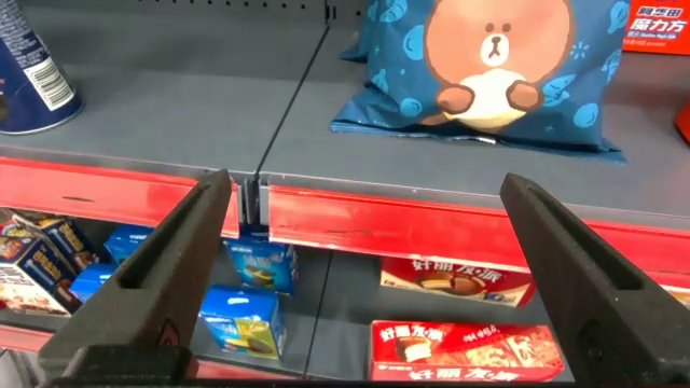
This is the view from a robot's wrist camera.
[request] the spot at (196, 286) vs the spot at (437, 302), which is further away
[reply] the spot at (437, 302)
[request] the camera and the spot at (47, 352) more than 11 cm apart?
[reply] no
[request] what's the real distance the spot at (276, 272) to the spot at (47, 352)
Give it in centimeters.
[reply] 57.3 cm
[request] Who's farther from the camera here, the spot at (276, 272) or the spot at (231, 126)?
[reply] the spot at (276, 272)
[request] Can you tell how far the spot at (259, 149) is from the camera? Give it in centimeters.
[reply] 26.4 cm
